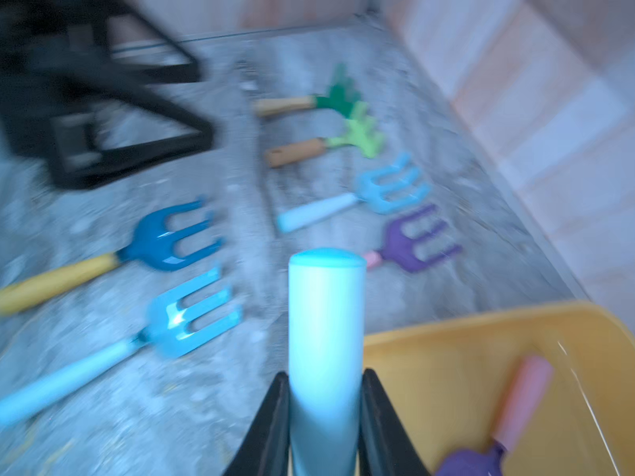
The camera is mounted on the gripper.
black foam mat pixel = not found
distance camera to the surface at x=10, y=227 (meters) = 0.302
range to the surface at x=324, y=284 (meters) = 0.072
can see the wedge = no
